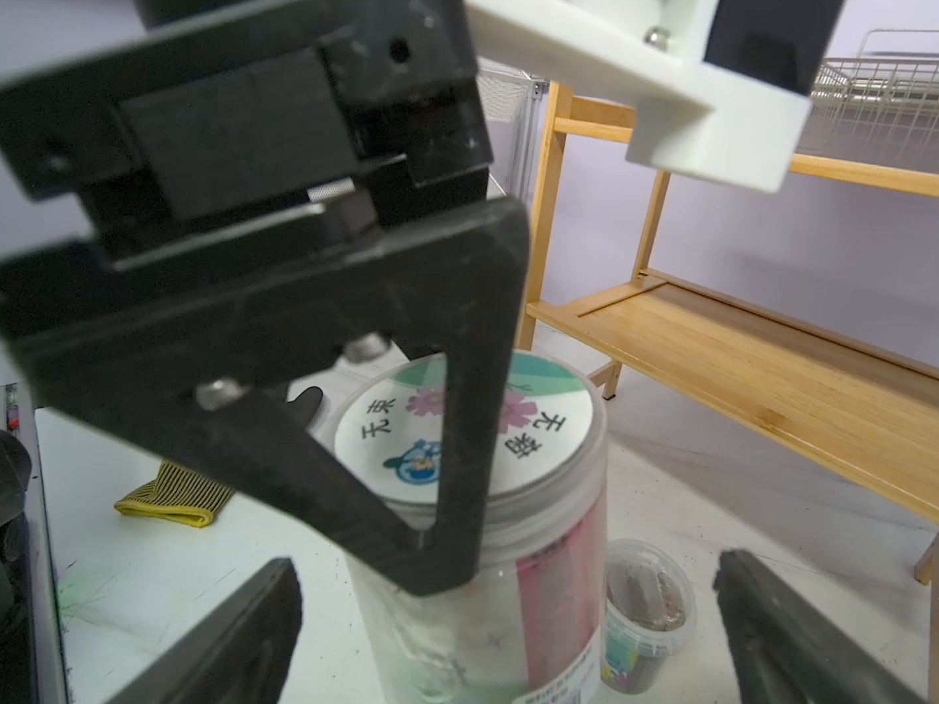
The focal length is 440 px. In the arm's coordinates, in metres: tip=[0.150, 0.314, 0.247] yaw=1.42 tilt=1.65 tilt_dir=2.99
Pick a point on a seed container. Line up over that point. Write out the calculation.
Seed container: pixel (497, 638)
Where the gripper would land: (492, 682)
Error right in the picture ≈ 0.000 m
Error up in the picture ≈ 0.004 m
Picture right, in the arm's axes = (cos(yaw), sin(yaw)) = (cos(1.42), sin(1.42)) = (0.150, 0.989)
Picture up, in the arm's axes = (-sin(yaw), cos(yaw)) = (-0.989, 0.150)
Move = error right × picture right + error up × picture up = 0.000 × (0.150, 0.989) + 0.004 × (-0.989, 0.150) = (-0.004, 0.001) m
Goal = tip + move = (0.150, 0.314) + (-0.004, 0.001) = (0.146, 0.315) m
Distance to move = √((-0.004)² + 0.001²) = 0.004 m
Lined up to begin with (within 0.02 m)? 0.004 < 0.02, so yes
